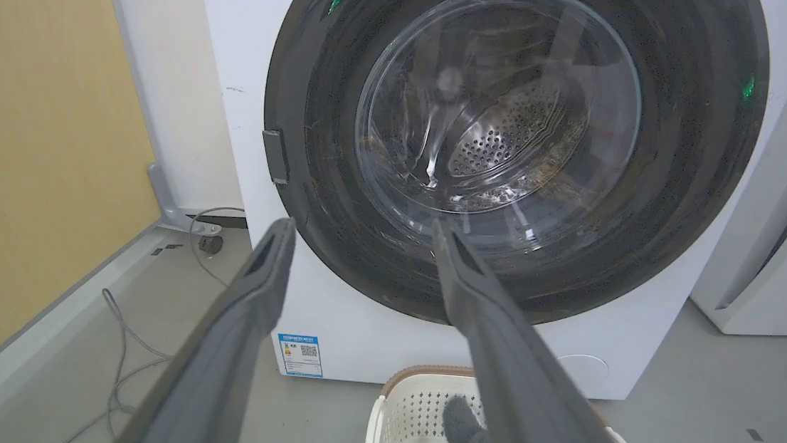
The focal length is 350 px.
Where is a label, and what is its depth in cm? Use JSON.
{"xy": [299, 347], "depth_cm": 58.6}
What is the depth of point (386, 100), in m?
0.40
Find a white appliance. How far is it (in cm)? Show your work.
Position in the image: (571, 75)
Edges: (239, 179), (746, 179)
Size in the image = 746 - 239 = 507 px
Actual size: about 55.2 cm
Distance from the camera = focal length * actual size / size in the image = 350 * 55.2 / 507 = 38.1 cm
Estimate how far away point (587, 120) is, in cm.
38.8
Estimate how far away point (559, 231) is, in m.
0.42
